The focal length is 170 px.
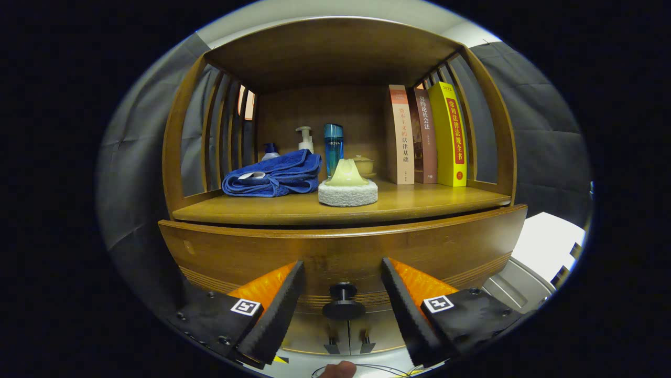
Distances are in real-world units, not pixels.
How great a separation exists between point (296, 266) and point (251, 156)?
1.610ft

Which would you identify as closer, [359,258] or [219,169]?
[359,258]

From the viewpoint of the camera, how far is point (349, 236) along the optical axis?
0.141 m

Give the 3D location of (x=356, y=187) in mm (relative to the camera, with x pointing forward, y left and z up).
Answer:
(207, -20, 12)

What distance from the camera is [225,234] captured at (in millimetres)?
140

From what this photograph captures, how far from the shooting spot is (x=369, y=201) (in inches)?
8.37

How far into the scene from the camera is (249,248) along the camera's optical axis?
5.62 inches

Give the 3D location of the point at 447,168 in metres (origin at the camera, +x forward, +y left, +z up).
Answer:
(0.319, -0.235, 0.070)

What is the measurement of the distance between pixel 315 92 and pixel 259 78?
0.206 metres

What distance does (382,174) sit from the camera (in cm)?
54.3

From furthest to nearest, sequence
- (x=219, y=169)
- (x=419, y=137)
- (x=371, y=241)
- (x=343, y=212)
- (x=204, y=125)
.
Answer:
(x=419, y=137), (x=219, y=169), (x=204, y=125), (x=343, y=212), (x=371, y=241)

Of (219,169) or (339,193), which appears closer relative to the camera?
(339,193)

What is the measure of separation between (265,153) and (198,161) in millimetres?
238

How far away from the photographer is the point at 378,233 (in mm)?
142

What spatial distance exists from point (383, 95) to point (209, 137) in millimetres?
549

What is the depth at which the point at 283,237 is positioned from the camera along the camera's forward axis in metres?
0.142

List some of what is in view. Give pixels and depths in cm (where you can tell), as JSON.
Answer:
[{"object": "drawer", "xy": [340, 252], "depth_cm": 14.3}, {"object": "dark mounting plate", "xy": [210, 320]}, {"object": "square black-and-white marker tag", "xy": [246, 307], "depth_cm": 5.9}, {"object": "counter", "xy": [419, 202], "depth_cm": 20.6}]

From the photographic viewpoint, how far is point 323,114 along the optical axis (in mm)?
503
